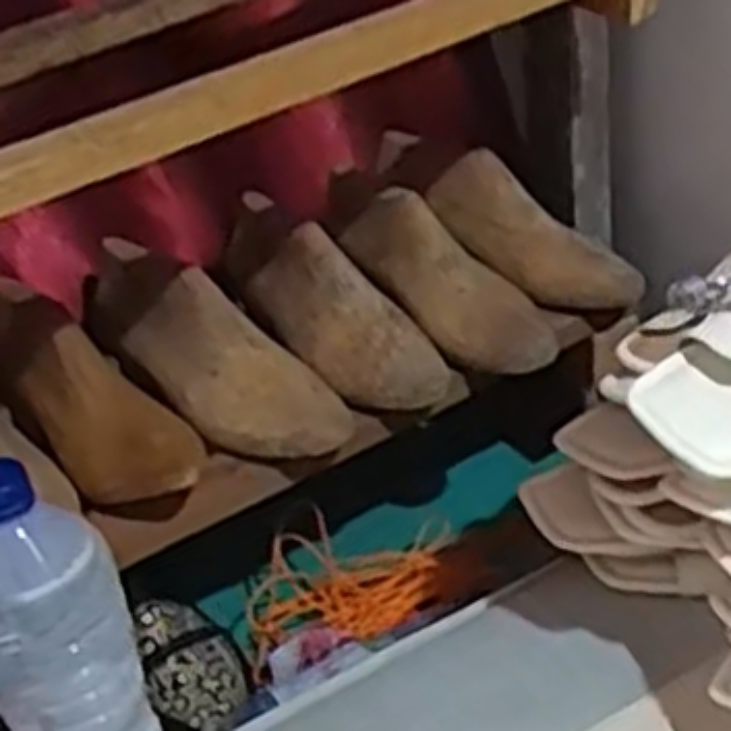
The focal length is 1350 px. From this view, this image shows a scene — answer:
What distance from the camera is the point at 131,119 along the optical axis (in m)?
0.70

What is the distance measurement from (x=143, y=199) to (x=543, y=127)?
300 mm

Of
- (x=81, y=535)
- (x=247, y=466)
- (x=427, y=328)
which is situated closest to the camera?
(x=81, y=535)

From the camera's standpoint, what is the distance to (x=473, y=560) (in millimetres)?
998

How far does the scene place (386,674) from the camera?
765 mm

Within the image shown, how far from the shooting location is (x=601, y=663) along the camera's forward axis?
2.454ft

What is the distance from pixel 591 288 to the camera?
39.39 inches

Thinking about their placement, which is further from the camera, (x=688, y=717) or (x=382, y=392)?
(x=382, y=392)

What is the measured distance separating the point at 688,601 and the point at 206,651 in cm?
34.7

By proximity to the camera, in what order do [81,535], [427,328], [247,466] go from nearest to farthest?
[81,535]
[247,466]
[427,328]

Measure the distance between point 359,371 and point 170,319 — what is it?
13.3 cm

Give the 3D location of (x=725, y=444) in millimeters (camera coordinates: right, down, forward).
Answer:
(167, 36, 617)

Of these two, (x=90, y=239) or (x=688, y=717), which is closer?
(x=688, y=717)

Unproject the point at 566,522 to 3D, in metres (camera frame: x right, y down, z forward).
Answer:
(0.117, 0.091, 0.775)

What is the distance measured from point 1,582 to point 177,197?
0.38 metres

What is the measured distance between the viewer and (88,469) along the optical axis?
0.87 m

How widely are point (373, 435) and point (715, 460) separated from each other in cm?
30.3

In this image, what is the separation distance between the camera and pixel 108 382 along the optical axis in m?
0.87

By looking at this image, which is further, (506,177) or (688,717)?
(506,177)

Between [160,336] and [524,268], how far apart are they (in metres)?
0.27

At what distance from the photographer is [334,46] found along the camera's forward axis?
0.73m

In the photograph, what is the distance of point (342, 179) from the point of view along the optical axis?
3.306ft

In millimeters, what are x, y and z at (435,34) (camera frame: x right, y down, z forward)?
(40, -185, 766)
